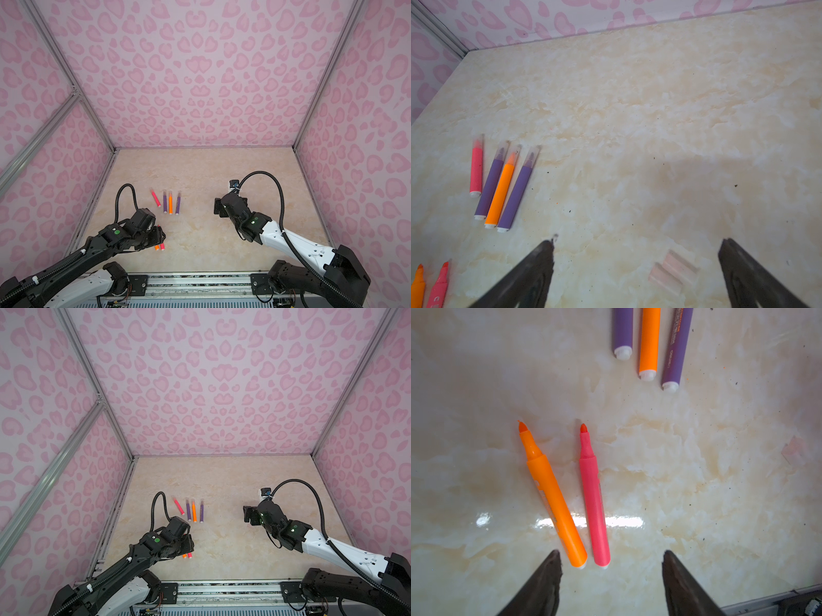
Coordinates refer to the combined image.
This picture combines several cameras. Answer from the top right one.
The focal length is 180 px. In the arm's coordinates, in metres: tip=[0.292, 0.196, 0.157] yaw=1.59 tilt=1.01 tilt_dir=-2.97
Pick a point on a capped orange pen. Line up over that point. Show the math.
Capped orange pen: at (501, 191)
Going straight down, the gripper lands at: (662, 255)
Error right in the image ~ -0.257 m
Error up in the image ~ 0.089 m
Image right, in the arm's axes = (cos(yaw), sin(yaw)) = (cos(1.59), sin(1.59)) = (-0.019, 1.000)
Image up, in the arm's axes = (-sin(yaw), cos(yaw)) = (-1.000, -0.019)
Move = error right * image right + error up * image up = -0.257 * (-0.019, 1.000) + 0.089 * (-1.000, -0.019) = (-0.084, -0.259) m
Target = tip + move = (0.292, 0.196) + (-0.084, -0.259) = (0.208, -0.063) m
Length of the move = sqrt((-0.084)**2 + (-0.259)**2) = 0.272 m
Lined up before the move (within 0.02 m)? 0.272 >= 0.02, so no
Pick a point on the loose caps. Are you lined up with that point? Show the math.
Loose caps: at (681, 267)
Going straight down, the gripper lands at: (662, 255)
Error right in the image ~ 0.021 m
Error up in the image ~ -0.012 m
Image right, in the arm's axes = (cos(yaw), sin(yaw)) = (cos(1.59), sin(1.59)) = (-0.019, 1.000)
Image up, in the arm's axes = (-sin(yaw), cos(yaw)) = (-1.000, -0.019)
Move = error right * image right + error up * image up = 0.021 * (-0.019, 1.000) + (-0.012) * (-1.000, -0.019) = (0.012, 0.021) m
Target = tip + move = (0.292, 0.196) + (0.012, 0.021) = (0.304, 0.217) m
Length of the move = sqrt(0.012**2 + 0.021**2) = 0.024 m
Lined up (within 0.02 m)? 0.024 >= 0.02, so no
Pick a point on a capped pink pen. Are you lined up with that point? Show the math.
Capped pink pen: at (476, 172)
Going straight down, the gripper lands at: (662, 255)
Error right in the image ~ -0.327 m
Error up in the image ~ 0.127 m
Image right, in the arm's axes = (cos(yaw), sin(yaw)) = (cos(1.59), sin(1.59)) = (-0.019, 1.000)
Image up, in the arm's axes = (-sin(yaw), cos(yaw)) = (-1.000, -0.019)
Move = error right * image right + error up * image up = -0.327 * (-0.019, 1.000) + 0.127 * (-1.000, -0.019) = (-0.121, -0.329) m
Target = tip + move = (0.292, 0.196) + (-0.121, -0.329) = (0.171, -0.133) m
Length of the move = sqrt((-0.121)**2 + (-0.329)**2) = 0.351 m
Lined up (within 0.02 m)? 0.351 >= 0.02, so no
